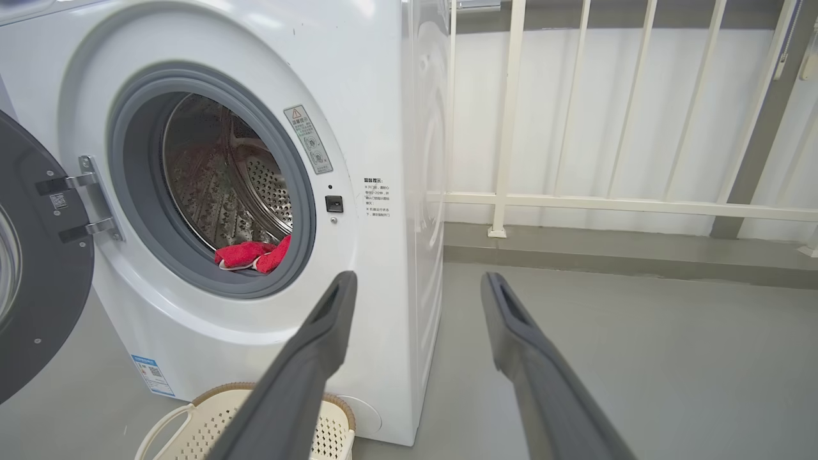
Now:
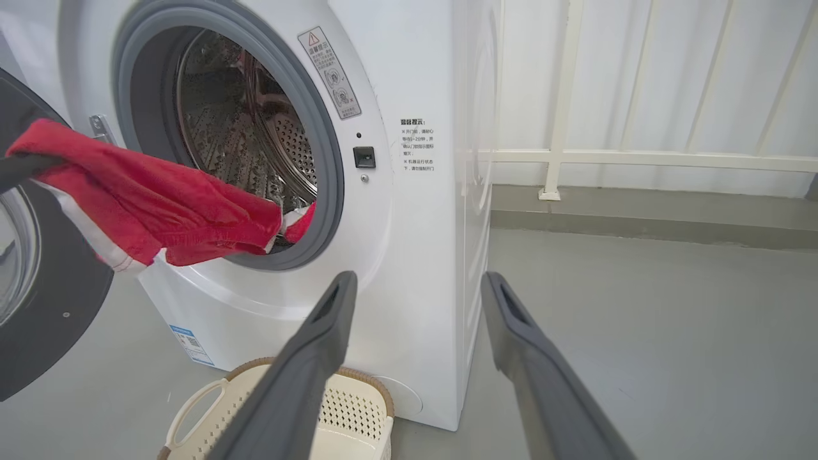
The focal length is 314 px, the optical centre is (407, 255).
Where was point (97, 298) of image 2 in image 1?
[67, 326]
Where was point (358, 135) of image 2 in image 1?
[329, 187]
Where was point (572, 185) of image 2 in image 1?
[517, 224]
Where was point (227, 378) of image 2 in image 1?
[194, 403]
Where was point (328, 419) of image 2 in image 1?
hidden
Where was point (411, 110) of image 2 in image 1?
[372, 172]
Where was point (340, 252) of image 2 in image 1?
[308, 281]
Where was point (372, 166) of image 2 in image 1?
[340, 211]
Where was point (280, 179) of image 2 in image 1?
[248, 214]
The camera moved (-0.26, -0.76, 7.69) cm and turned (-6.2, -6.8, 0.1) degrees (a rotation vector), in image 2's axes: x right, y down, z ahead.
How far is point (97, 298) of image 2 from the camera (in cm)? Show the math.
Match in image 1: (67, 326)
Lens distortion: too large to triangulate
Depth ≈ 45.6 cm
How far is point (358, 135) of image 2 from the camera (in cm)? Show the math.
Match in image 1: (329, 187)
Lens distortion: small
Corrected for the turn = (329, 187) rotated by (6.2, 6.8, -0.1) degrees = (366, 152)
Shift in y = 152 − 135 = 17 px
Pixels from centre = 152 − 255 = -103 px
Depth = (focal length × move down − pixels from centre × move ahead) ÷ shift = (314 × (-0.76) − (-103) × 7.69) ÷ 17 = (-238.64 − (-792.07)) ÷ 17 = 553.43 ÷ 17 = 32.6 cm
